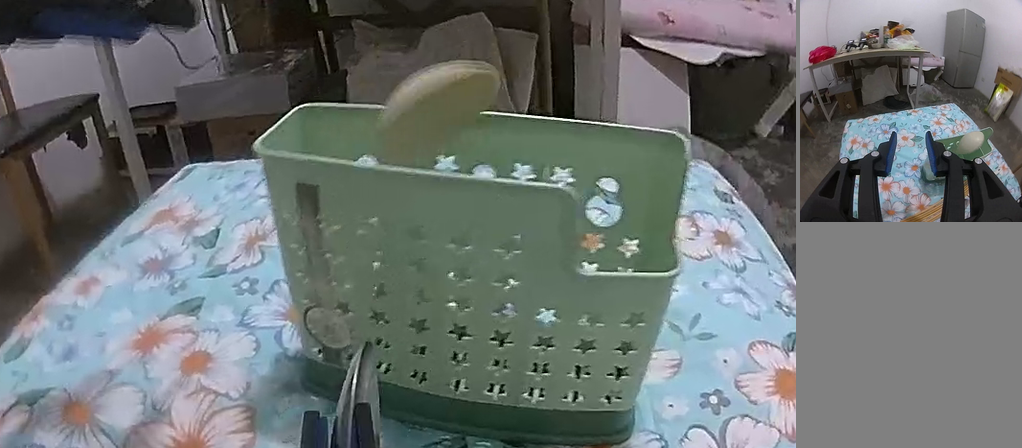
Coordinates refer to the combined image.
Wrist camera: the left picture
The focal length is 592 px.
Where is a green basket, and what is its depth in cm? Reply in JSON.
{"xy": [483, 265], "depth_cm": 22.5}
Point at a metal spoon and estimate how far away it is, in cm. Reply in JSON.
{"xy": [360, 380], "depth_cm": 12.3}
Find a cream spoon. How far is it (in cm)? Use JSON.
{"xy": [440, 107], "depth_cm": 24.5}
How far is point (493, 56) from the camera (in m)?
1.447
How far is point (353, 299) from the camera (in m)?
0.267
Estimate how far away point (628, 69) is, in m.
1.532
